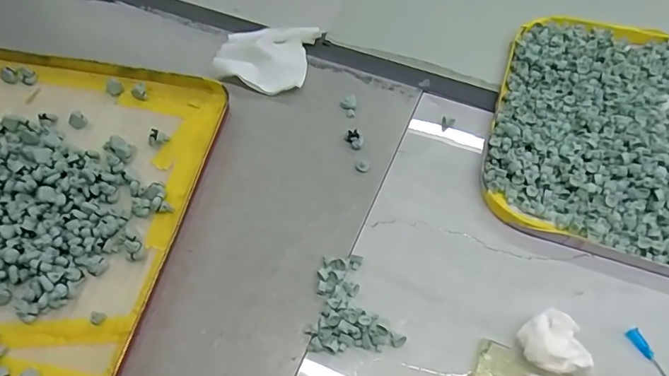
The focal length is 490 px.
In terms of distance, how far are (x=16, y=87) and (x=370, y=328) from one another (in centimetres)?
34.1

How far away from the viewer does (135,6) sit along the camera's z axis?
44.2 centimetres

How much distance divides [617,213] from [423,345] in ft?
0.502

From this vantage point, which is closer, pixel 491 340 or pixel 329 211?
pixel 491 340

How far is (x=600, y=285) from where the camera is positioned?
298 millimetres

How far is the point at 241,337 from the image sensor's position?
291 millimetres

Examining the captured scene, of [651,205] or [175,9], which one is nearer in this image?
[651,205]

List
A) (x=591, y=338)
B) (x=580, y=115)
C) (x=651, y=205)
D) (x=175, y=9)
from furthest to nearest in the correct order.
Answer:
(x=175, y=9)
(x=580, y=115)
(x=651, y=205)
(x=591, y=338)

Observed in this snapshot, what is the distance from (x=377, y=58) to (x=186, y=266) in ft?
0.742

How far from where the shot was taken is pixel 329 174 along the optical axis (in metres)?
0.348

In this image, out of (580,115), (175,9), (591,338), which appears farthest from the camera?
(175,9)

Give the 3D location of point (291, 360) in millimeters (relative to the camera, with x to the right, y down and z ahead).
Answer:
(-25, 99, 281)

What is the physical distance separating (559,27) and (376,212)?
223mm

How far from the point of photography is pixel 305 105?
379 mm

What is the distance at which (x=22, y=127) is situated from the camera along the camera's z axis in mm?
364

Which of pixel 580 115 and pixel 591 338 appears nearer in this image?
pixel 591 338

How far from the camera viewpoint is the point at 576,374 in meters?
0.262

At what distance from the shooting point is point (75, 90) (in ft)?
1.286

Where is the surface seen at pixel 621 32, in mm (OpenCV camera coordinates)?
(232, -126, 394)

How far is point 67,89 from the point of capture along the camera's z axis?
39.4 cm

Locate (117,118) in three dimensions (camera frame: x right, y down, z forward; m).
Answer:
(-0.167, -0.054, 0.375)

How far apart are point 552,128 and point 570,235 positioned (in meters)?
0.083

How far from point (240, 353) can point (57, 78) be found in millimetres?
277
